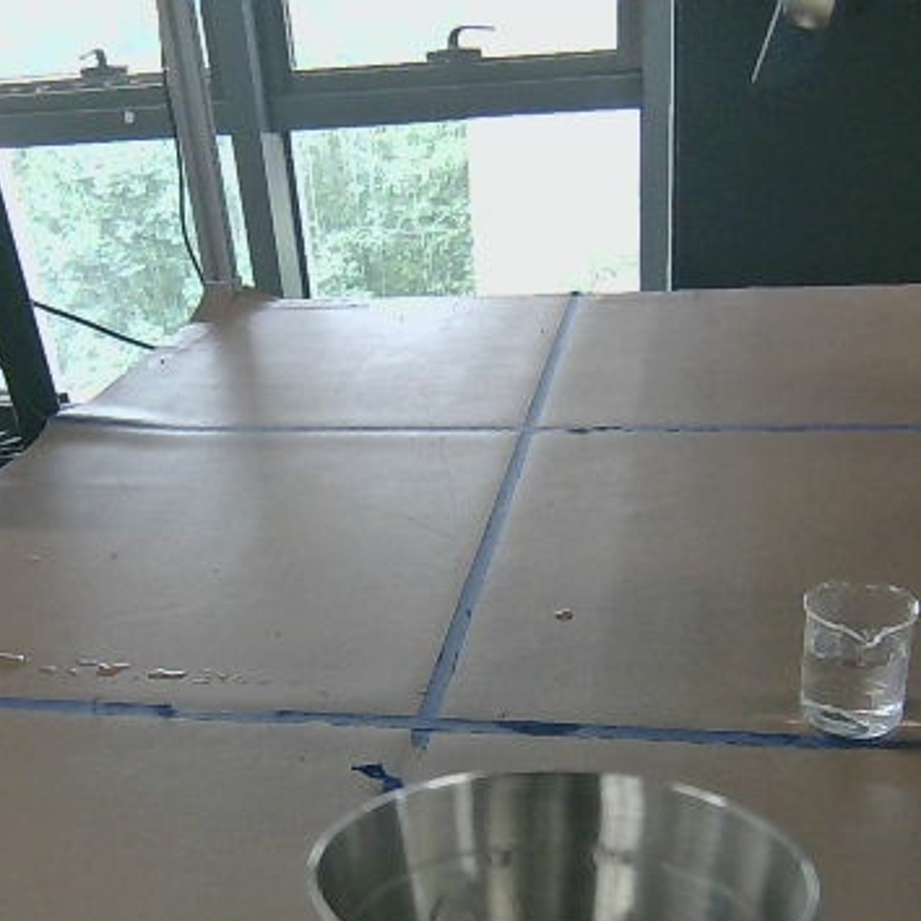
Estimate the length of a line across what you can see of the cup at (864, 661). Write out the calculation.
Physical size ≈ 4.5 cm
Edge pixels: (802, 655), (905, 665)
Apparent size = √((905 - 802)² + (665 - 655)²) = 103 px
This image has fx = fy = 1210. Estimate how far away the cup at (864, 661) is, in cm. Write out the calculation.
Depth = focal length · physical size / apparent size = 1210 · 4.5 / 103 = 52.9 cm
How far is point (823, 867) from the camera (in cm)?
48.0
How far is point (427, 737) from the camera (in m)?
0.580
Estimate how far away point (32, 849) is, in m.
0.525
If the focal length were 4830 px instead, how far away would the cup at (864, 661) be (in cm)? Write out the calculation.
Depth = focal length · physical size / apparent size = 4830 · 4.5 / 103 = 211.0 cm
